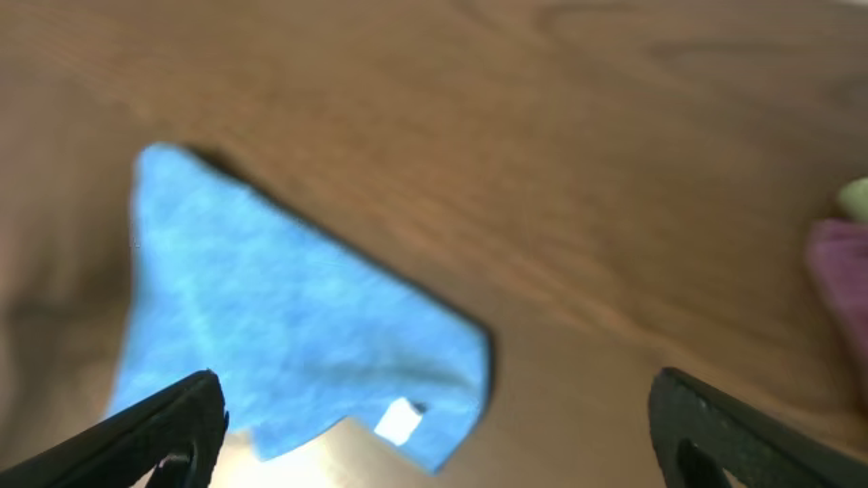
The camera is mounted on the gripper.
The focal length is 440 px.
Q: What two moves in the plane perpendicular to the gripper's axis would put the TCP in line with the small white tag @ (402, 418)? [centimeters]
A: It needs 2.1cm to the left and 17.8cm down.
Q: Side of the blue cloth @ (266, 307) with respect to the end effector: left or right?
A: My answer: left.
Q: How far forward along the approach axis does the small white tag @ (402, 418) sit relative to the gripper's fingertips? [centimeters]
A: About 16.5cm along the axis.
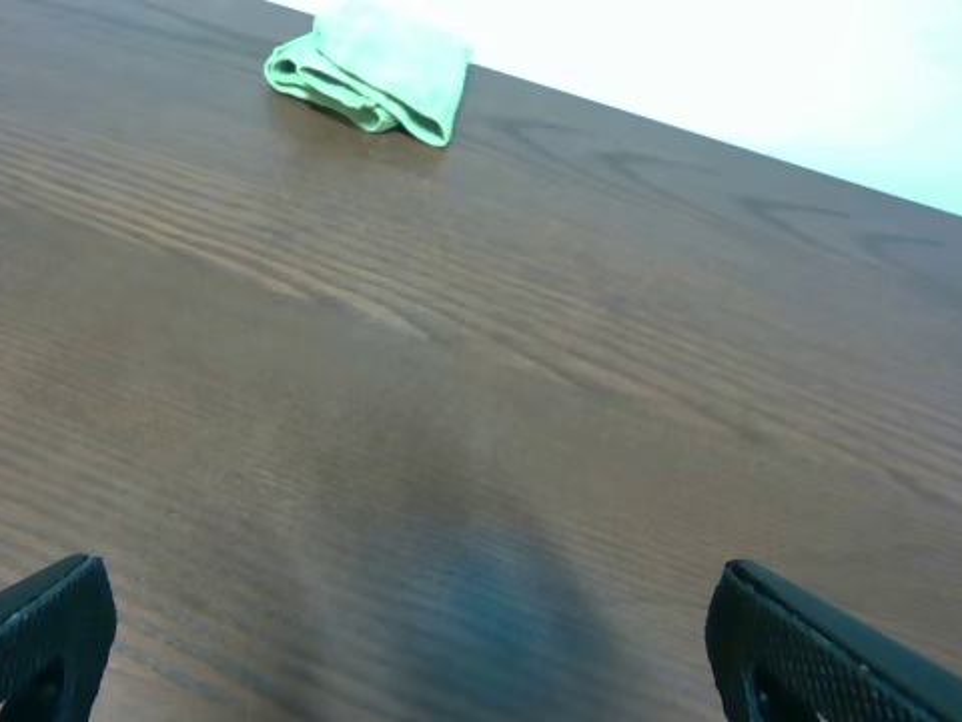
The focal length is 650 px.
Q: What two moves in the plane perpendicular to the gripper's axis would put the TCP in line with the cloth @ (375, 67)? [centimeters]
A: It needs 2.1cm to the left and 5.9cm up.
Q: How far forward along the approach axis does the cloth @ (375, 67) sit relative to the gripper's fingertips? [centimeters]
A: About 40.8cm along the axis.
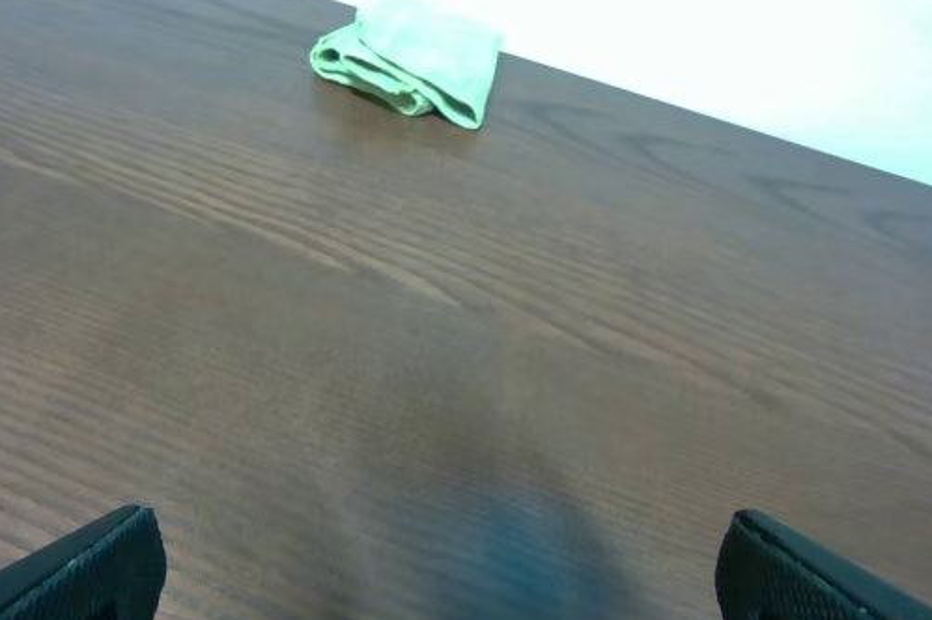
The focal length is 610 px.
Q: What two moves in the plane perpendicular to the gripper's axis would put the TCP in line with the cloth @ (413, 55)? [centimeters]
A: It needs 1.7cm to the left and 5.6cm up.
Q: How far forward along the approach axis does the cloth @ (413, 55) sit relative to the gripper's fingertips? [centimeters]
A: About 40.9cm along the axis.
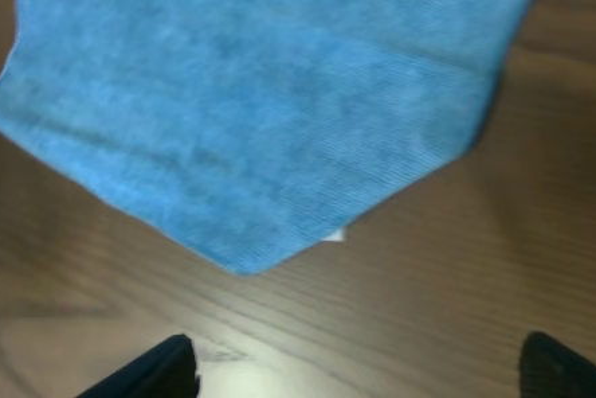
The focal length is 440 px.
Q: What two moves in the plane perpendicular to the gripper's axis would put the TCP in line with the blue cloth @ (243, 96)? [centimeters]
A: It needs 6.4cm to the left and 2.5cm up.
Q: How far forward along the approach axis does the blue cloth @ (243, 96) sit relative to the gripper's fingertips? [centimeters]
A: About 18.5cm along the axis.
